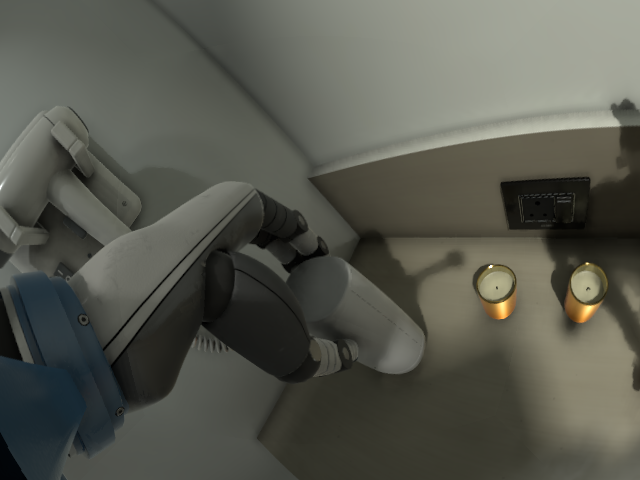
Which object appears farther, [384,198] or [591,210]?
[384,198]

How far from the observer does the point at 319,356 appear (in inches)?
5.28

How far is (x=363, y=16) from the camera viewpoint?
0.647 feet

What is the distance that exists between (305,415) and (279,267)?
0.252 metres

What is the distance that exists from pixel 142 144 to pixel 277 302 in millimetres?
308

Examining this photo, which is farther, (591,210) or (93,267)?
(591,210)

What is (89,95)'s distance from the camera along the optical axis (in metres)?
0.207

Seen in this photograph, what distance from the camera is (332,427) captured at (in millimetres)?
316

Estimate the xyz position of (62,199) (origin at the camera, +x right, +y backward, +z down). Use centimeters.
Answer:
(-23.0, -14.9, -3.6)

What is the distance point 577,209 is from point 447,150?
0.188 m

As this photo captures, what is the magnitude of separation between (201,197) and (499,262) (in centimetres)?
37.7

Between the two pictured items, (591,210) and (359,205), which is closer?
(591,210)

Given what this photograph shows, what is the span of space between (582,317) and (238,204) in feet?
1.161

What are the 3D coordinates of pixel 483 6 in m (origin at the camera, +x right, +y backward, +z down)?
(0.146, -0.131, -0.209)

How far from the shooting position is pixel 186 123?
308 mm

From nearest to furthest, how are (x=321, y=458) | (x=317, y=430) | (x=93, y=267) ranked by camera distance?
(x=93, y=267), (x=321, y=458), (x=317, y=430)

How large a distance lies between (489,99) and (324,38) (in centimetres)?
19.8

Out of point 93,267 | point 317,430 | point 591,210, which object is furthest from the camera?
point 317,430

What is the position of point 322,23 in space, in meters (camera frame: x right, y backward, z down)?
(0.003, -0.222, -0.244)

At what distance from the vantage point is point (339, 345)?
171 millimetres

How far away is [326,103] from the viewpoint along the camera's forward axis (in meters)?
0.328

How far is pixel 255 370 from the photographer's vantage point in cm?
38.3

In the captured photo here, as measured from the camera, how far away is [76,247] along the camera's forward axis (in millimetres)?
194
